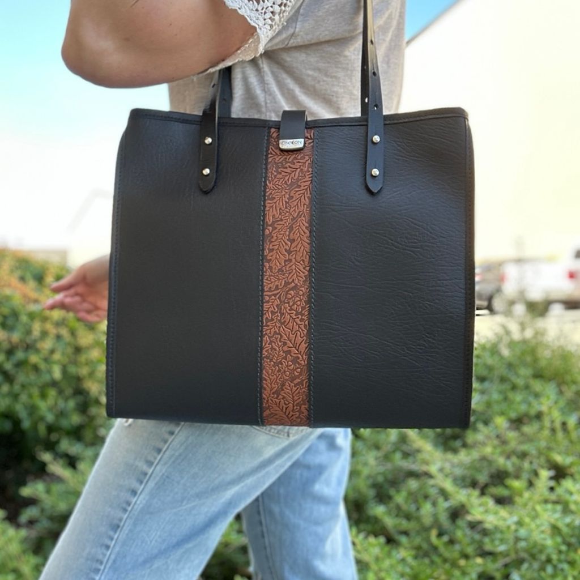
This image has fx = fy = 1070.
Is point (x=439, y=305) out past 250 centimeters from the camera? (yes/no)
Answer: No.
Is the brown leather stripe more remote from the camera than point (x=327, y=488)? (yes/no)
Answer: No.
What's the camera's distance to point (x=444, y=196)? [cm] Roughly is fine. Number only.
Answer: 112
Estimate the distance from the camera to point (x=275, y=135). [cm] Roughly is fine. Number only.
Answer: 115
